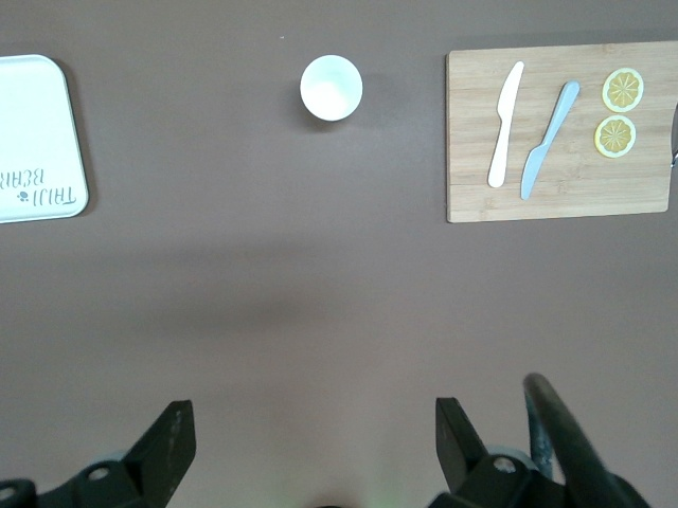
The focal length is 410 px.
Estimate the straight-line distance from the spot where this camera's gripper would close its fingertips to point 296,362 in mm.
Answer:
497

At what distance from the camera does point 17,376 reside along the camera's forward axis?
2.088 ft

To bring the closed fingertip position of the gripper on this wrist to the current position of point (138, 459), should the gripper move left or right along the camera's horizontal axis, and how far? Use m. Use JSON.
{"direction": "left", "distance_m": 0.046}

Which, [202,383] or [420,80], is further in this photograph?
[202,383]

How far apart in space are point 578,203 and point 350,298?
0.368 metres

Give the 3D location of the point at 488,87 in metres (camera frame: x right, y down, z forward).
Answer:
(0.205, -0.234, 0.566)

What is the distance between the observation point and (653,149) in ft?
1.940

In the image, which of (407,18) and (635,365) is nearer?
(407,18)

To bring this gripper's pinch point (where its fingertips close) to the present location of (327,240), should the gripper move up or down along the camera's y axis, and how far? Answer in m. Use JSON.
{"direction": "up", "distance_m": 0.082}

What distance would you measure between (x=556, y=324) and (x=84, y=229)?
29.03 inches

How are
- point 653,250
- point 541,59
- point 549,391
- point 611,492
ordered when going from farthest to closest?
point 653,250, point 541,59, point 549,391, point 611,492

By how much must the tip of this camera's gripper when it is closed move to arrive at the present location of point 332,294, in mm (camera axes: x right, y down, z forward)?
(-4, 0, 464)

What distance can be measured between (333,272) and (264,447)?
0.314 metres

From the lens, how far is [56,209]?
1.937 feet

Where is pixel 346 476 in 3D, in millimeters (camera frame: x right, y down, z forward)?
(9, 371, 683)

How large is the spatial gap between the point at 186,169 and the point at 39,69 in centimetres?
23.4

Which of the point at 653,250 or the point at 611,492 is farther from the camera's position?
the point at 653,250

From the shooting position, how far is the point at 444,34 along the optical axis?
56.7 cm

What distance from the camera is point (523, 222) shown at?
24.21 inches

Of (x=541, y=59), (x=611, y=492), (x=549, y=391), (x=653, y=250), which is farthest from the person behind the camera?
(x=653, y=250)

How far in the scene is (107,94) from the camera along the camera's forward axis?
56.9cm

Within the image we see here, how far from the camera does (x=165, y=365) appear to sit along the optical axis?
640mm

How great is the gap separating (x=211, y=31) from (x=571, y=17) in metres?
0.500

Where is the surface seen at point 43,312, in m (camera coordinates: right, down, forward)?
(-0.455, 0.087, 0.620)

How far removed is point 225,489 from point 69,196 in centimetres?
52.6

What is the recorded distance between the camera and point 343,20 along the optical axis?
562 mm

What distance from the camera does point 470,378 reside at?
25.92 inches
